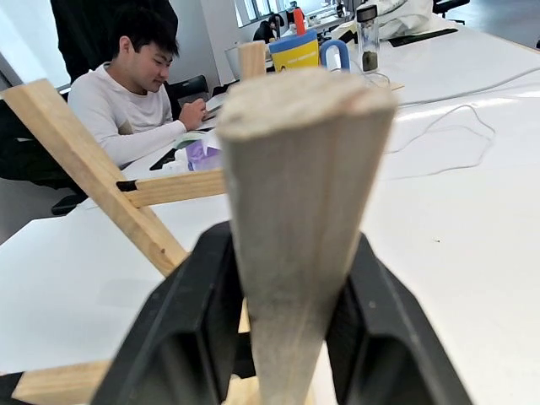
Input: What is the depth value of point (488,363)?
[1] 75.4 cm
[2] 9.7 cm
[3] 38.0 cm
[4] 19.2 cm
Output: 4
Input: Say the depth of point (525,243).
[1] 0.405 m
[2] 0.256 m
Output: 2
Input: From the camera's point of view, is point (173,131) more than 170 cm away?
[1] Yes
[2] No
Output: 2
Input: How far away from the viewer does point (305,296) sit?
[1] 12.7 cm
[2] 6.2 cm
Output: 2
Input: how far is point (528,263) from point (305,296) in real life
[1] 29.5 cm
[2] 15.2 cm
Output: 1
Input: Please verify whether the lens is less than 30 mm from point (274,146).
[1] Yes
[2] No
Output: 2
